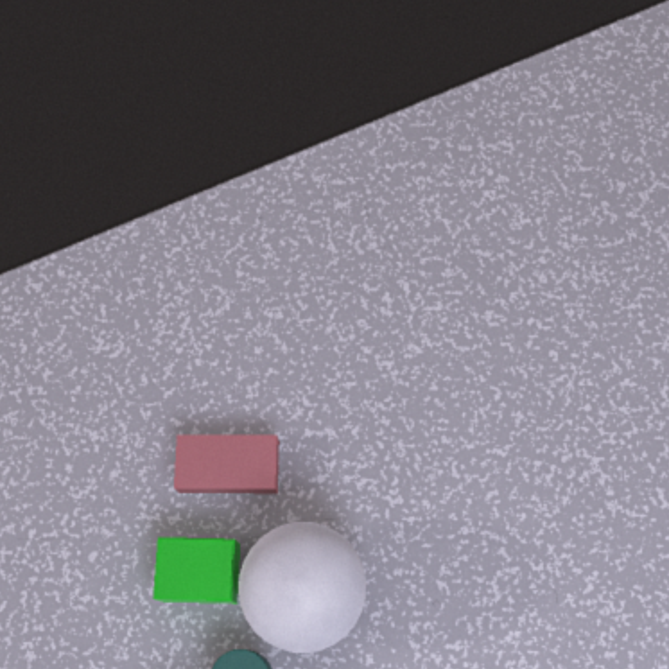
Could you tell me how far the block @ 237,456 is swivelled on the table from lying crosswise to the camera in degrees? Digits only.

1

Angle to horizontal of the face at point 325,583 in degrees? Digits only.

24

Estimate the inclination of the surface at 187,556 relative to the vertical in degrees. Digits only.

90

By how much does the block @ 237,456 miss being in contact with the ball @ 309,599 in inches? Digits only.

1

